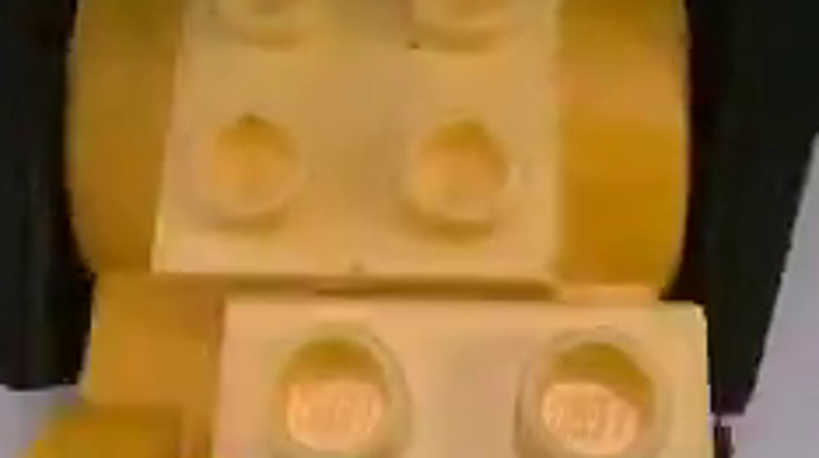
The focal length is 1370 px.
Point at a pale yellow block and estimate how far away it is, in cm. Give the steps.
Pixel: (369, 50)
Endpoints: (180, 70), (558, 77)
Size in the image = sqrt((558 - 180)^2 + (77 - 70)^2) = 378 px
True size ≈ 3.1 cm
Depth = focal length * true size / size in the image = 1370 * 3.1 / 378 = 11.2 cm
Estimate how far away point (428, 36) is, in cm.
11.1
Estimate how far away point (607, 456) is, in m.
0.086
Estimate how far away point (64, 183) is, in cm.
11.9
